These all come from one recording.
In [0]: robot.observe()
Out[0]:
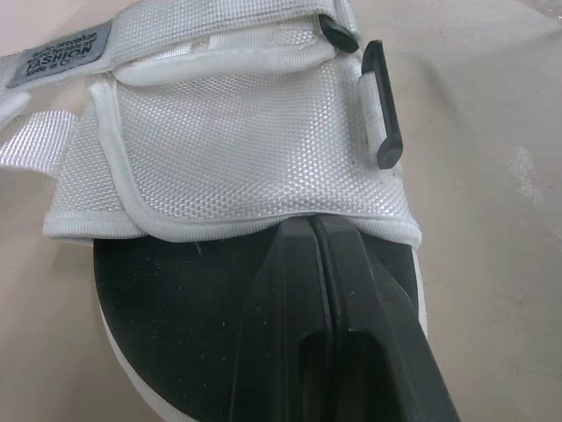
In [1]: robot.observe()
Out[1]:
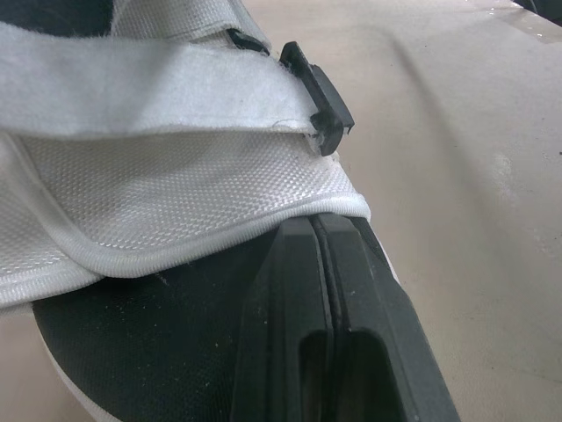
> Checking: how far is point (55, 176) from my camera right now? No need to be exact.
Approx. 9 cm
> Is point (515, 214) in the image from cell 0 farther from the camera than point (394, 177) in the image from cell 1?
No
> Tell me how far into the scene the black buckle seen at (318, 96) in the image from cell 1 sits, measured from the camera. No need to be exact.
Approx. 10 cm
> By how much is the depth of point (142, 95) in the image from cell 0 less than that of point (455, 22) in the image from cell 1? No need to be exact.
13 cm
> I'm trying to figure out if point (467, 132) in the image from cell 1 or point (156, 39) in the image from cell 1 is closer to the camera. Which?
Point (156, 39) in the image from cell 1
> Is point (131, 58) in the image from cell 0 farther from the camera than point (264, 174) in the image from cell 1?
Yes
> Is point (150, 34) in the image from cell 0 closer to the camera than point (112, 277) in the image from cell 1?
No
